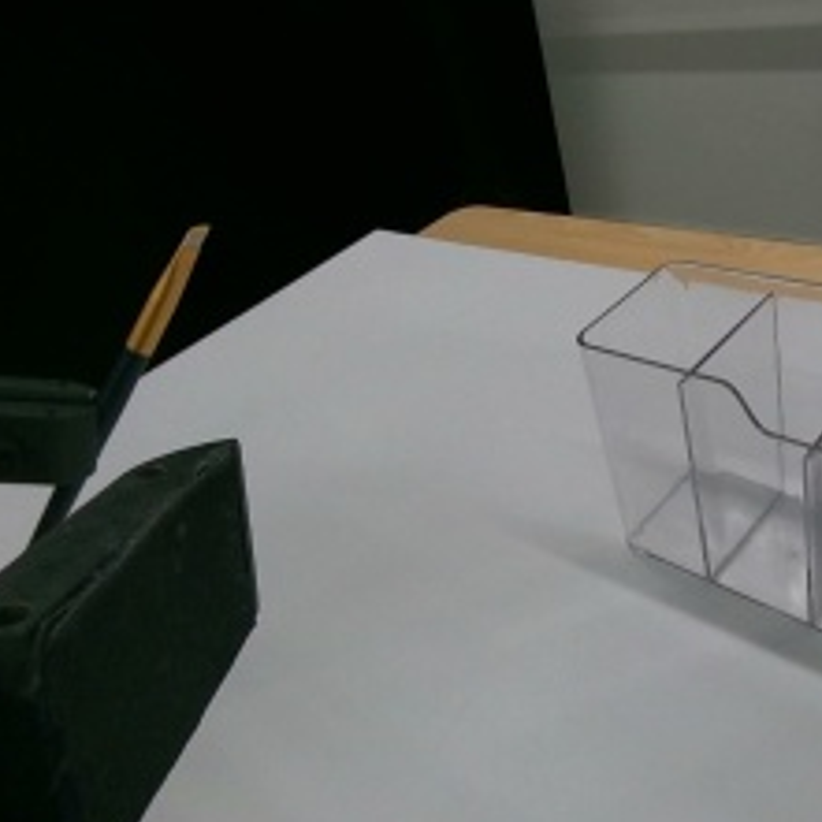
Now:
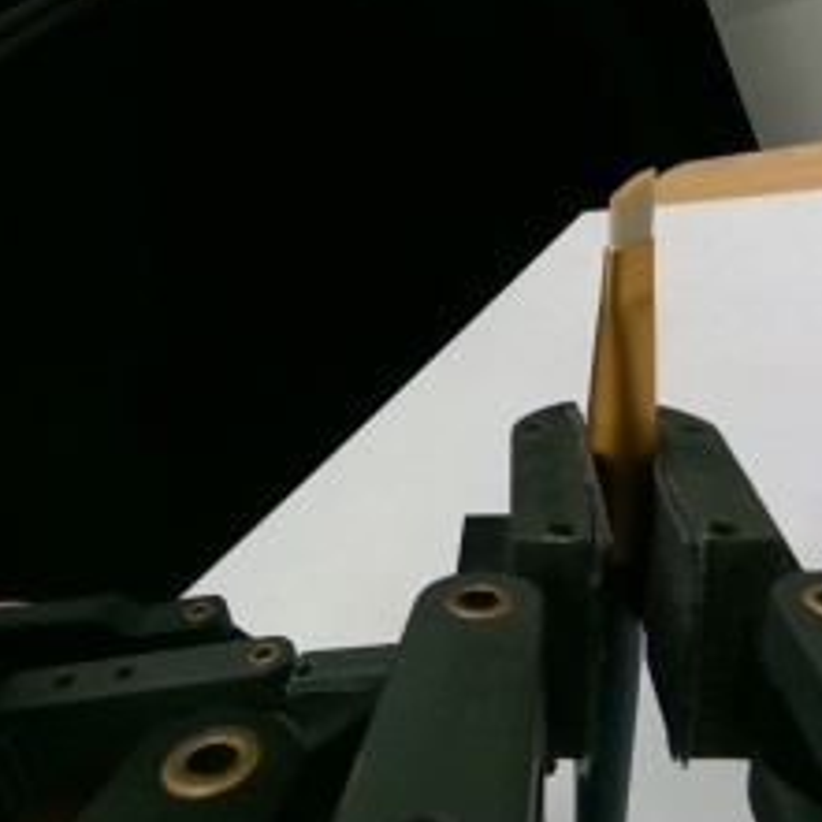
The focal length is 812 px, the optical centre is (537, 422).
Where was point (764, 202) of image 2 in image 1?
[526, 260]
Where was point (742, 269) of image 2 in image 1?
[493, 314]
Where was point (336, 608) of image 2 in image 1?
hidden
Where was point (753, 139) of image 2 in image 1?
[562, 186]
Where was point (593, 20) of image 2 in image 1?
[434, 39]
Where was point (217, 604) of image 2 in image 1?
moved
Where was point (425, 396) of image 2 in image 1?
[192, 369]
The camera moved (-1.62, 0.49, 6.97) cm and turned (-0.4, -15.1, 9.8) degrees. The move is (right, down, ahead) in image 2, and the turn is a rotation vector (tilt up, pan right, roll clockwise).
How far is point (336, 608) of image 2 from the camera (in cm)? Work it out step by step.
In image 1: hidden, so can't triangulate
Estimated depth ≈ 39.6 cm
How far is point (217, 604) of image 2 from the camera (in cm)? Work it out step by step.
In image 1: it moved, so can't triangulate
Estimated depth ≈ 15.3 cm
